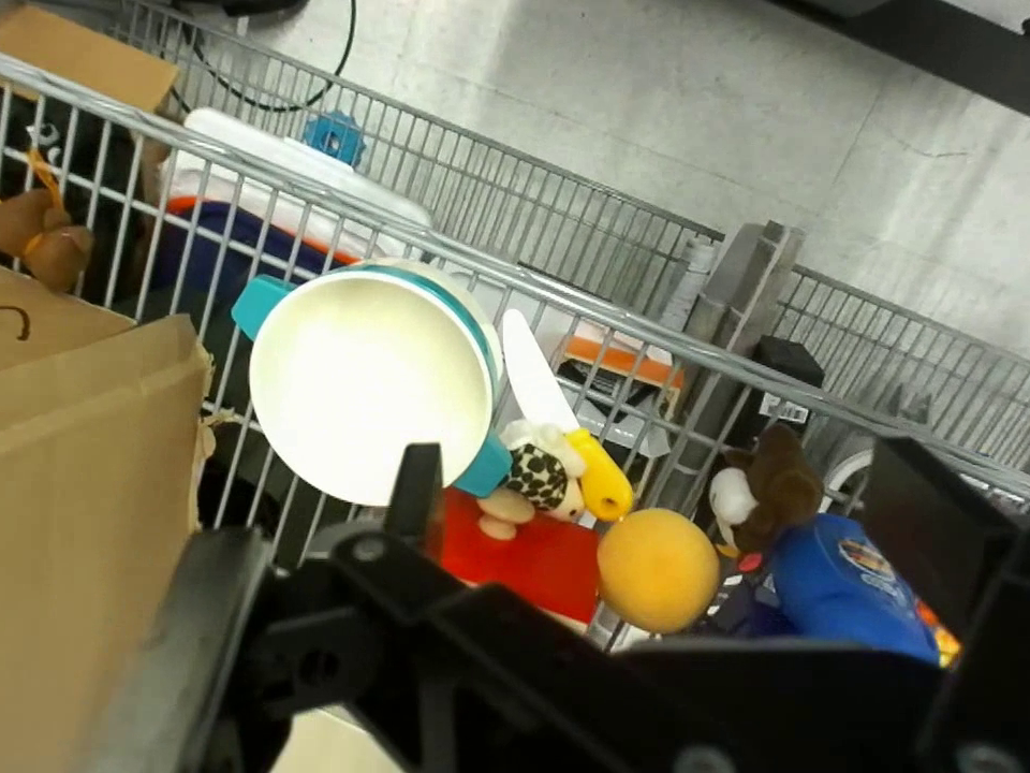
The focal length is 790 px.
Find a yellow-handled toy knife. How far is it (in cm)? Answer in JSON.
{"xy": [608, 495], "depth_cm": 43.9}
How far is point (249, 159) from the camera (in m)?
0.45
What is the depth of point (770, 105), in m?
1.05
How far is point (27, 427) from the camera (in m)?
0.36
